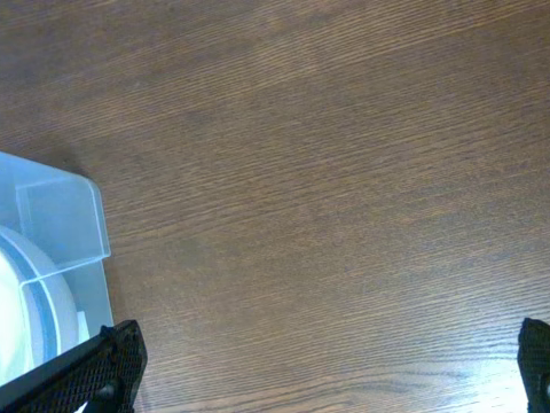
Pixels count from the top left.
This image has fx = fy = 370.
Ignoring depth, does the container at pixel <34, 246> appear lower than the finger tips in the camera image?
no
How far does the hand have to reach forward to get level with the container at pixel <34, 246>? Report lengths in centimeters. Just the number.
18.6
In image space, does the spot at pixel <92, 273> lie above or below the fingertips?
above
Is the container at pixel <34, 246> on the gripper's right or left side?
left
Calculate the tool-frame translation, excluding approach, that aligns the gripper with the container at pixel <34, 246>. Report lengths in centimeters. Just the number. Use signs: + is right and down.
(-23.7, 8.4)
